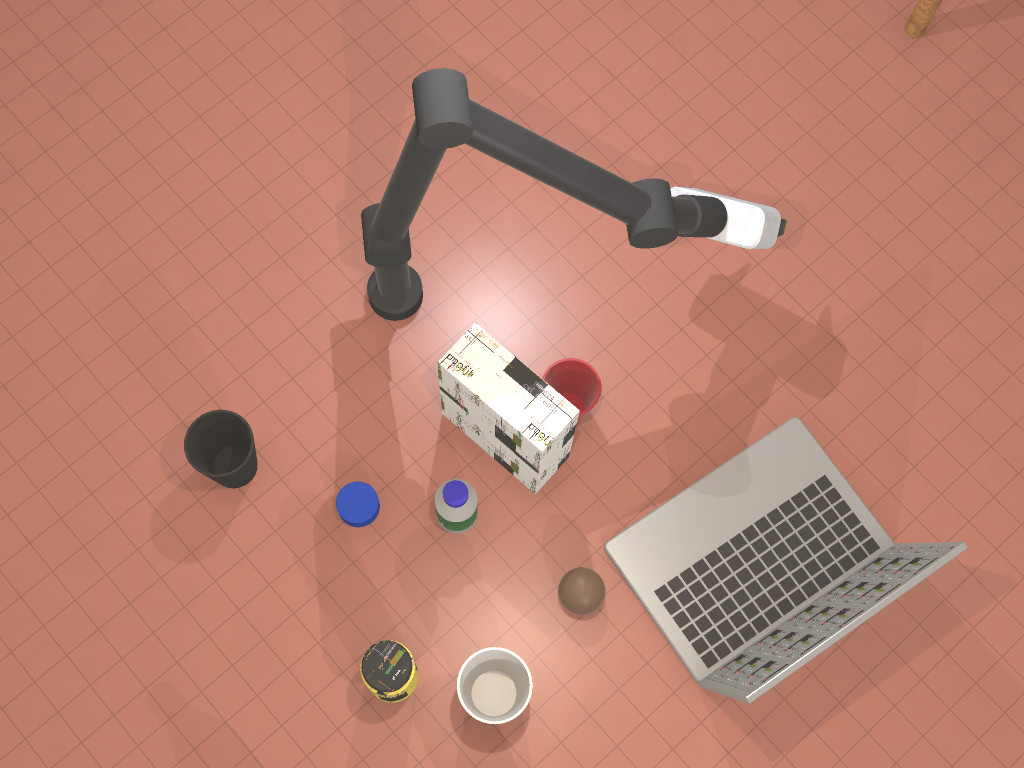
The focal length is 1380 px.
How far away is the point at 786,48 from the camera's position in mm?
1918

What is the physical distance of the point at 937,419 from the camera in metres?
1.76

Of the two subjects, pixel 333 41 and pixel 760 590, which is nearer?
pixel 760 590

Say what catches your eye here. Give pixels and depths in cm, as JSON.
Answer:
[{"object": "cup", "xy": [575, 384], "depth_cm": 172.7}, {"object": "jar", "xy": [389, 671], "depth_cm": 152.8}]

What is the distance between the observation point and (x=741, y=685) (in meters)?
1.51

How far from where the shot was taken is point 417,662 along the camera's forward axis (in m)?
1.65

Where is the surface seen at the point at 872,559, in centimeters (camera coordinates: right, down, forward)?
(44.2, 21.5, 168.7)

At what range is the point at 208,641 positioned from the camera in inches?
65.05

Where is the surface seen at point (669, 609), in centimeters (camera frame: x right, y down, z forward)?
(19.0, 27.2, 166.3)

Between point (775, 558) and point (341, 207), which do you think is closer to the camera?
point (775, 558)

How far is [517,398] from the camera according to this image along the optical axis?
153.8cm

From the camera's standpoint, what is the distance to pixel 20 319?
1.77m

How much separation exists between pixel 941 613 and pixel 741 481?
28.9cm

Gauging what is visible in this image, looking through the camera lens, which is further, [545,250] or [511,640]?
[545,250]

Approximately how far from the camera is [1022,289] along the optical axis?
1815mm

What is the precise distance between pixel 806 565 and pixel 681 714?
237 mm

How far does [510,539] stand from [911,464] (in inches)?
20.30

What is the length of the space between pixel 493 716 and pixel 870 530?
51.5 centimetres
